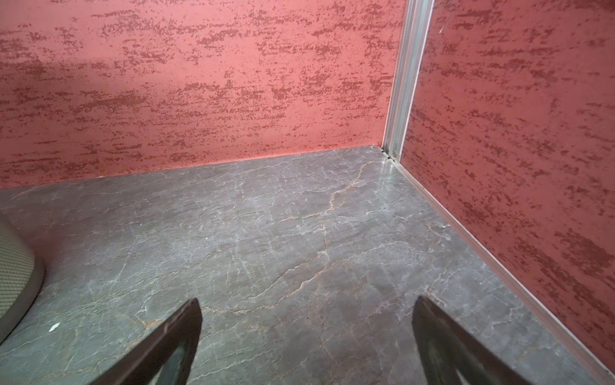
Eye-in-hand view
> Depth order question: does the spot at 554,292 come after the spot at 127,86 going away from the camera? Return a boolean.
false
> Depth comparison between the spot at 141,354 and the spot at 352,183: which is farther?
the spot at 352,183
> Is it the case that the spot at 381,321 is closer to the camera than the spot at 160,362? Return a boolean.
false
> Between the spot at 335,247 and the spot at 160,362, how far is it? In cm, please.
21.6 centimetres
> Can you estimate how far the spot at 141,354 is from the spot at 127,86? In cm, please.
45.0 centimetres
> What's the depth to the spot at 335,247? In cm, please.
26.7 centimetres
